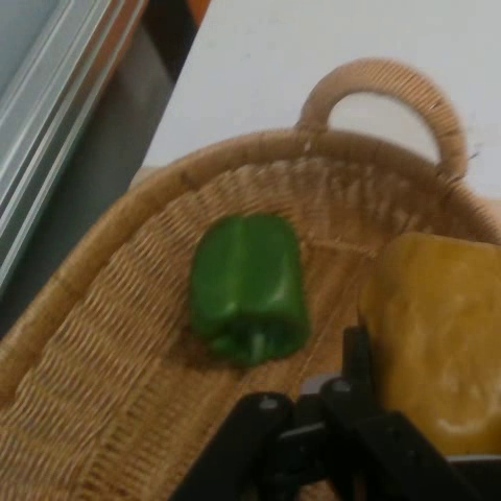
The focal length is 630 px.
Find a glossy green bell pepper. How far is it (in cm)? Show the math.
Pixel: (248, 285)
Endpoints: (235, 216), (256, 364)
Size in pixels = sqrt((256 - 235)^2 + (364 - 216)^2) = 149 px
Real size ≈ 8.8 cm
Depth = focal length * real size / size in pixels = 630 * 8.8 / 149 = 37.2 cm
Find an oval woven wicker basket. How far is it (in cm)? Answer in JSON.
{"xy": [116, 346], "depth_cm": 38.0}
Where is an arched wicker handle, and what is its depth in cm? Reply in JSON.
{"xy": [381, 88], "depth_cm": 34.8}
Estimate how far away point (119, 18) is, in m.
0.545
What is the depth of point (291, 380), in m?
0.378
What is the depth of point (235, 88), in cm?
50.8
